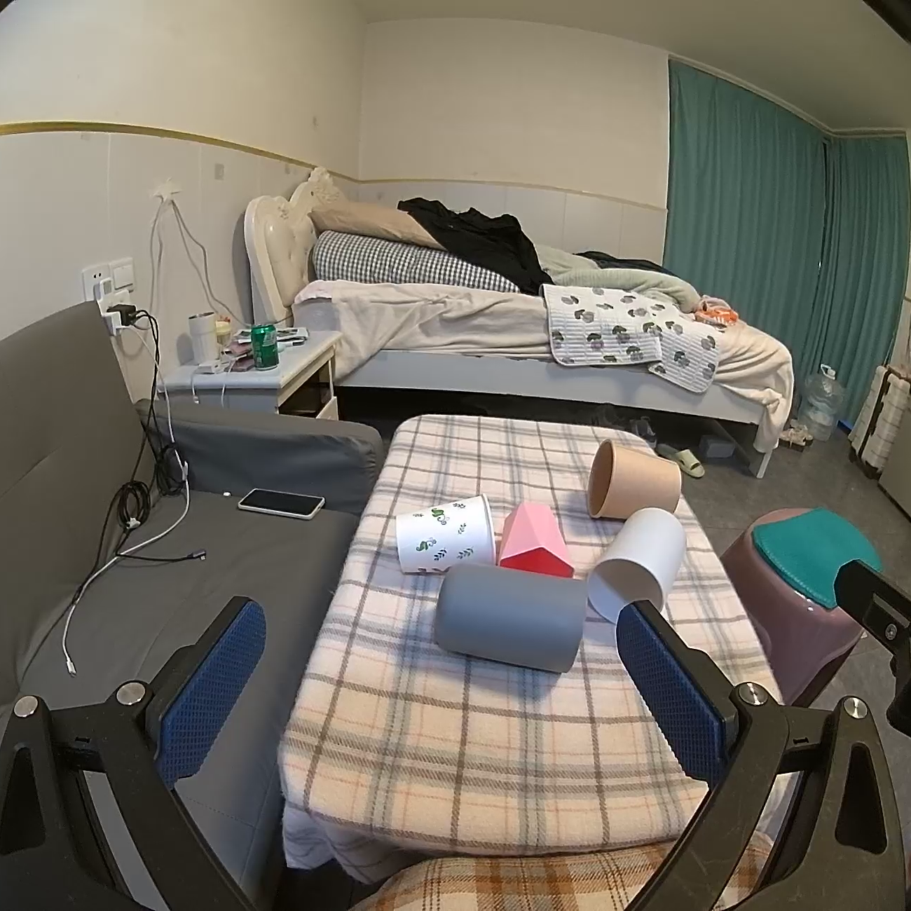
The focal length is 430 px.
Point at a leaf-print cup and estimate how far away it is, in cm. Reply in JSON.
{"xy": [446, 544], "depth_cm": 35.5}
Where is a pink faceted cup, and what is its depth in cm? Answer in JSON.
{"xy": [535, 540], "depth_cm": 33.3}
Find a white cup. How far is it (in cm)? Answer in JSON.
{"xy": [638, 565], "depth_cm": 30.4}
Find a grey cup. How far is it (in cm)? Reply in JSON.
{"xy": [509, 628], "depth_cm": 27.4}
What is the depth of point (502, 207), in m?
2.343
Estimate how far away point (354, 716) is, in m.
0.262
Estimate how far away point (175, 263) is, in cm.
91.8
